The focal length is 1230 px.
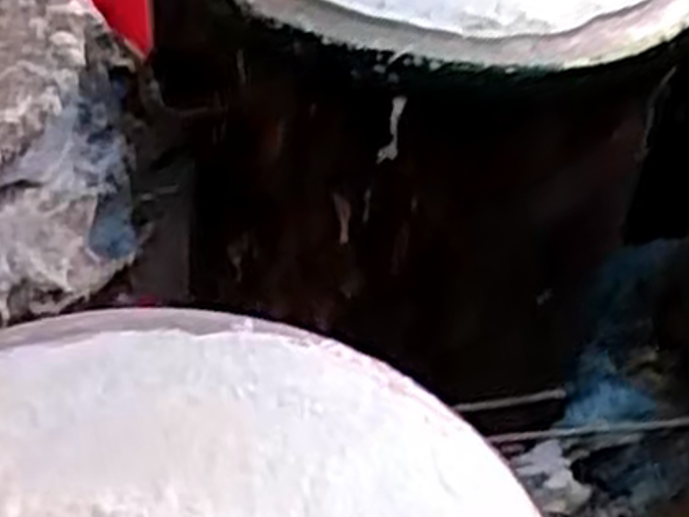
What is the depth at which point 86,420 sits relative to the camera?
0.570 m

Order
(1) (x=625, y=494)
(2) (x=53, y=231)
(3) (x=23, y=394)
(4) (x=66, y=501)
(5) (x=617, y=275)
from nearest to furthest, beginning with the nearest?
(4) (x=66, y=501) → (3) (x=23, y=394) → (2) (x=53, y=231) → (1) (x=625, y=494) → (5) (x=617, y=275)

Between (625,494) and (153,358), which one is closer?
(153,358)

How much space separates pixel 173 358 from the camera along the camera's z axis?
612 mm

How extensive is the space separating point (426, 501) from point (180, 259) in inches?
17.19

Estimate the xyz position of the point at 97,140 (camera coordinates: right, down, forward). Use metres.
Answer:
(-0.187, -0.089, 0.920)

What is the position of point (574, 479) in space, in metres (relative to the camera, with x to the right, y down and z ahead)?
(0.196, 0.191, 1.107)

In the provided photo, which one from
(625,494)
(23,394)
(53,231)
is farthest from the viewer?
(625,494)

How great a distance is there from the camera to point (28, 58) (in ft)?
2.985

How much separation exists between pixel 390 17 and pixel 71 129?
0.250 meters

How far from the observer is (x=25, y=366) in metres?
0.605

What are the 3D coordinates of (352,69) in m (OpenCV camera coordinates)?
(0.005, -0.126, 0.837)

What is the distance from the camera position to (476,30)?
2.765 ft

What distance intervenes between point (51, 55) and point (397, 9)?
0.264m

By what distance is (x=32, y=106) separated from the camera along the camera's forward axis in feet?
2.869

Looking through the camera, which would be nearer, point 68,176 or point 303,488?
point 303,488

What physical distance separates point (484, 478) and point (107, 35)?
1.975ft

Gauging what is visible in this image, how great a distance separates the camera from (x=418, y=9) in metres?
0.861

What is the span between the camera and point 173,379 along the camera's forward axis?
23.50 inches

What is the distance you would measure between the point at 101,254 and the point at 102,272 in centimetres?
1.3

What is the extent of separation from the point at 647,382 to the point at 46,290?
67.5 cm

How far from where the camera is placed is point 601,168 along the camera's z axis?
2.996ft

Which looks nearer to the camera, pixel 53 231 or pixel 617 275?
pixel 53 231
